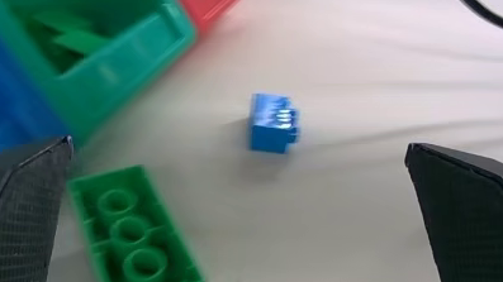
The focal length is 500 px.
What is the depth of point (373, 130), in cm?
26.9
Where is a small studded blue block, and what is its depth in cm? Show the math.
Location: (274, 116)
Edge pixels: (250, 121), (297, 126)
Size in pixels = sqrt((297 - 250)^2 + (126 - 121)^2) = 47 px
Physical size: about 2.2 cm
Depth = focal length * physical size / size in pixels = 500 * 2.2 / 47 = 23.4 cm
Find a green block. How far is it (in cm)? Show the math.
Location: (145, 266)
Edge pixels: (90, 252), (173, 225)
Size in pixels = sqrt((173 - 90)^2 + (252 - 225)^2) = 87 px
Physical size: about 2.9 cm
Depth = focal length * physical size / size in pixels = 500 * 2.9 / 87 = 16.7 cm
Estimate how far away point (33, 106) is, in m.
0.19
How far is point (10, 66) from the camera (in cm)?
18.5
